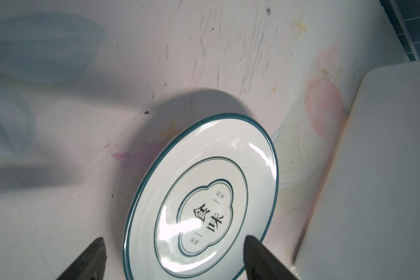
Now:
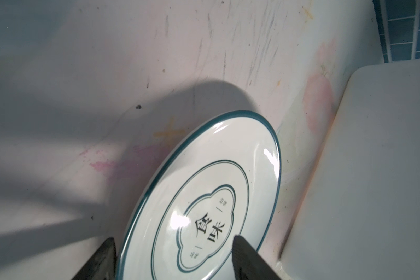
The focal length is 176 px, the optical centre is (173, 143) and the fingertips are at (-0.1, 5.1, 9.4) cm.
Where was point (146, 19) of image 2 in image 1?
[151, 49]
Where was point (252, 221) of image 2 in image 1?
[252, 216]
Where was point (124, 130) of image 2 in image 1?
[136, 129]
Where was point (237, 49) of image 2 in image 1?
[229, 63]
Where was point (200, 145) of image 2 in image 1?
[192, 142]
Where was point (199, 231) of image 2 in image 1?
[198, 219]
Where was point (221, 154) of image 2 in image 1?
[214, 151]
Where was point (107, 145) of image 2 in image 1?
[123, 140]
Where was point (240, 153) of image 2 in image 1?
[233, 151]
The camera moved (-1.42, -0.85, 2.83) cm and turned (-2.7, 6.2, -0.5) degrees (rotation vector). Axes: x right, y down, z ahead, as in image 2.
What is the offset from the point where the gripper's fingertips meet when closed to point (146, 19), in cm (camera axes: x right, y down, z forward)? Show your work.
In image 1: (151, 49)
Lens distortion: small
Corrected for the turn = (151, 49) rotated by (2.7, -6.2, 0.5) degrees = (131, 36)
Parallax in y = 36 − 19 = 17 px
Pixels from centre = 36 − 143 = -107 px
Depth = (focal length × move down − pixels from centre × move ahead) ÷ parallax = (176 × (-0.85) − (-107) × 2.83) ÷ 17 = (-149.6 − (-302.81)) ÷ 17 = 153.21 ÷ 17 = 9.0 cm
Right of the camera ≈ -1.4 cm
Down from the camera ≈ -5.9 cm
From the fingertips = (right, down, depth) − fingertips = (-1.4, -5.9, 9.0) − (-0.1, 5.1, 9.4) = (-1.3, -11.0, -0.4) cm
Between the fingers? no
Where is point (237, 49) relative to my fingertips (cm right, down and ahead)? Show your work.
In image 1: (229, 63)
Lens distortion: small
Corrected for the turn = (229, 63) rotated by (2.7, -6.2, 0.5) degrees = (210, 56)
Parallax in x = 210 − 237 = -27 px
Pixels from centre = 210 − 173 = 37 px
Depth = (focal length × move right − pixels from centre × move ahead) ÷ parallax = (176 × (-1.42) − 37 × 2.83) ÷ (-27) = (-249.92 − 104.71) ÷ (-27) = -354.63 ÷ (-27) = 13.1 cm
Right of the camera ≈ 4.8 cm
Down from the camera ≈ -6.5 cm
From the fingertips = (right, down, depth) − fingertips = (4.8, -6.5, 13.1) − (-0.1, 5.1, 9.4) = (4.9, -11.6, 3.7) cm
Between the fingers? no
